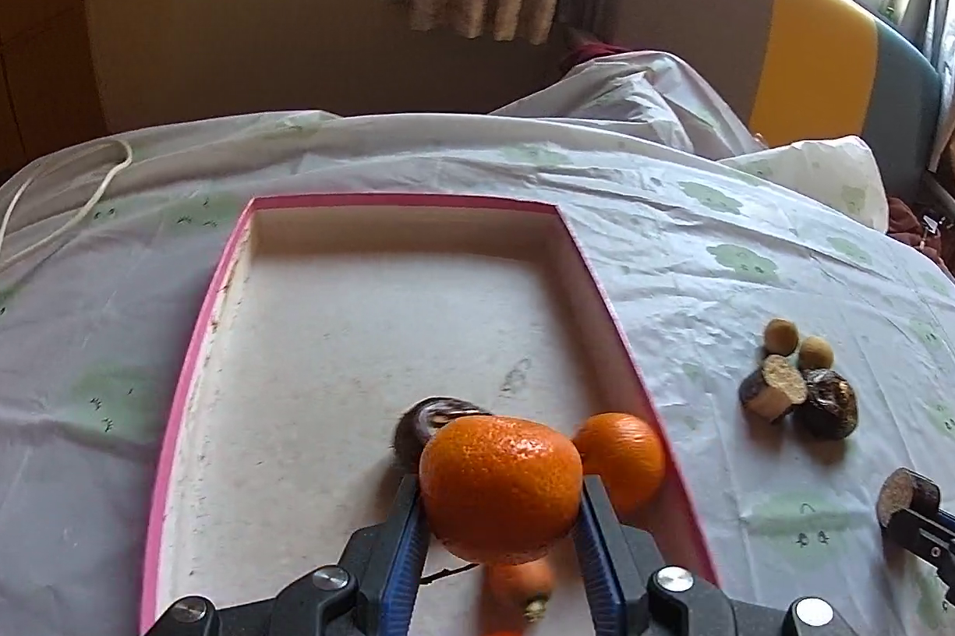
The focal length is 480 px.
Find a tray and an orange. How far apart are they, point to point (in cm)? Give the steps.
Tray: pixel (344, 310), depth ≈ 23.3 cm
Orange: pixel (500, 482), depth ≈ 9.9 cm
Gap in the image plane ≈ 9.4 cm
Depth gap = 23.3 - 9.9 = 13.4 cm
Distance = sqrt(gap in the image plane^2 + depth gap^2) = sqrt(9.4^2 + 13.4^2) = 16.4 cm
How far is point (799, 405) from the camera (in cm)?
23.3
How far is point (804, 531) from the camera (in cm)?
19.2
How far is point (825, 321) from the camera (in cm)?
31.0
